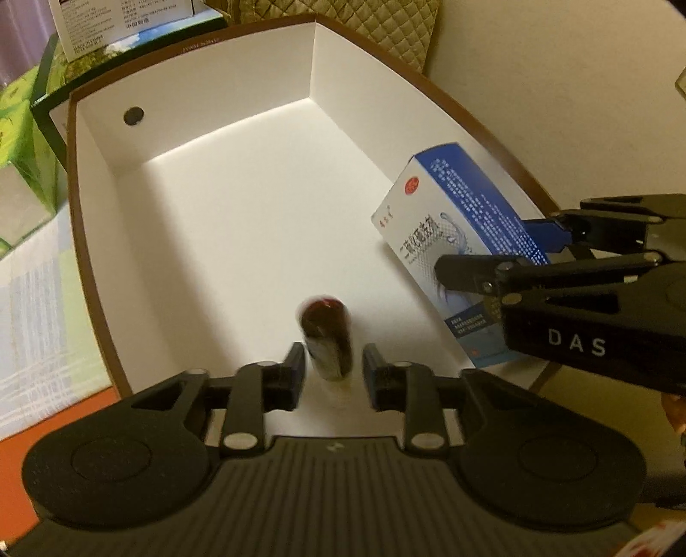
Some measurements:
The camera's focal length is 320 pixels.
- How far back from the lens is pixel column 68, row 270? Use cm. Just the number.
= 22
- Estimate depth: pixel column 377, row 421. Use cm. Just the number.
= 21
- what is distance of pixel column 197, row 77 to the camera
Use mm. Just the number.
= 235
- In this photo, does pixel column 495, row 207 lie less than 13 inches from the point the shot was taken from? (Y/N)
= Y
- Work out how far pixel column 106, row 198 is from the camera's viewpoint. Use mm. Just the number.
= 196
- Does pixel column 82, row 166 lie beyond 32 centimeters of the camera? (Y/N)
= N
